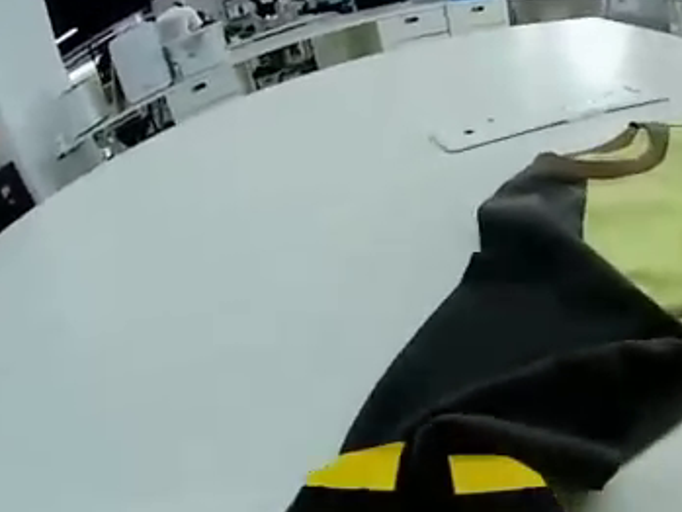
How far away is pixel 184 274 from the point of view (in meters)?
0.31

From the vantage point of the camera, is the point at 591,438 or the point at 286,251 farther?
the point at 286,251

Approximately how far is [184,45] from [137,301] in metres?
1.96

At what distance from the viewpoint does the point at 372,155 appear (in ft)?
1.23

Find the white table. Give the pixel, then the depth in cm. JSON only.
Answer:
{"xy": [165, 264], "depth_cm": 32.9}

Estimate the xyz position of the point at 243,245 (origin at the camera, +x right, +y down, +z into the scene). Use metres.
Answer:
(-0.075, -0.009, 0.312)

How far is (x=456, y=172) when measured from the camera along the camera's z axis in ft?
1.00

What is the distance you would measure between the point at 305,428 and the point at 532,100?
0.40m

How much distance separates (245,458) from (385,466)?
0.10m

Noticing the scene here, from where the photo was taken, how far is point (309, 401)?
0.586ft

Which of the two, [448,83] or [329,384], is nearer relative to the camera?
[329,384]

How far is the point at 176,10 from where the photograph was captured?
128.68 inches

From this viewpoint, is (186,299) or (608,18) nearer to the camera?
(186,299)

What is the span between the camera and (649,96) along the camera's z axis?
1.127ft

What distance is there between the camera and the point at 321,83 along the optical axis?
71.3 cm

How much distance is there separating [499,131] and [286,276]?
22.9 cm

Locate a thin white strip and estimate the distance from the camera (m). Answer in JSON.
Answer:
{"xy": [526, 120], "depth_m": 0.351}

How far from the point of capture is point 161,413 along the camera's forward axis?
199mm

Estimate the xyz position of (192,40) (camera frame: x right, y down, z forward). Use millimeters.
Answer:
(-787, -1064, 1776)
